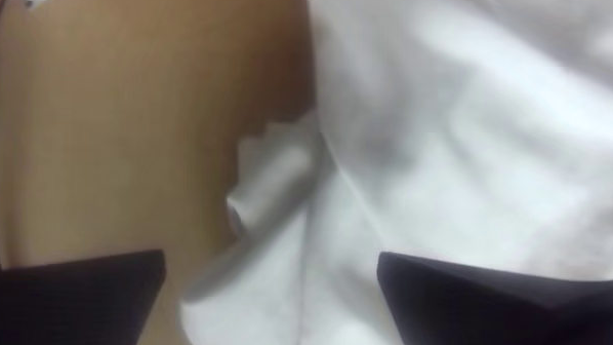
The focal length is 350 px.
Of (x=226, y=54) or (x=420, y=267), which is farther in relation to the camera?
(x=226, y=54)

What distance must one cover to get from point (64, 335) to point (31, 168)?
0.23 meters

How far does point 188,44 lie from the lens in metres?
0.21

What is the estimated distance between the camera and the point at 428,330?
3.10 inches

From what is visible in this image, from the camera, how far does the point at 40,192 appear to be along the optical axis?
205 millimetres

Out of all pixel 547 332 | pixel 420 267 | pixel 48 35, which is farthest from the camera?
pixel 48 35

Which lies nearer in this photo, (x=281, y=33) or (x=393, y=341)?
(x=393, y=341)

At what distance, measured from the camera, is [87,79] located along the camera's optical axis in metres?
0.21

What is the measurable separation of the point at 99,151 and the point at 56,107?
0.200ft

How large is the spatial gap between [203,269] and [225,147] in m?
0.07

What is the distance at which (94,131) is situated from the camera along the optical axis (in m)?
0.21

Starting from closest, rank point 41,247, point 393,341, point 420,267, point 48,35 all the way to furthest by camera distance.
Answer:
point 420,267, point 393,341, point 41,247, point 48,35

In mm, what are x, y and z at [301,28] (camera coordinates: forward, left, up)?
(210, 2, 91)

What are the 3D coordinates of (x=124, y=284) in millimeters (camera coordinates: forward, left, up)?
(75, 44, -28)

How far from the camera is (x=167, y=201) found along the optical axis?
0.20 metres

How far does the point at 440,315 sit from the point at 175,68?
0.21 m

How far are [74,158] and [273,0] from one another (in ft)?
0.57

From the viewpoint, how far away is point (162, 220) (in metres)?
0.20

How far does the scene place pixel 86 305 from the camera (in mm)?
60

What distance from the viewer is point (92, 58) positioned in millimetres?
217

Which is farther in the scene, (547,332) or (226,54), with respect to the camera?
(226,54)

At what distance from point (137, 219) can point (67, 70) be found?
5.33 inches

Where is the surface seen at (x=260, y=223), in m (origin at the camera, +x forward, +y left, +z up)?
(0.131, 0.017, -0.019)
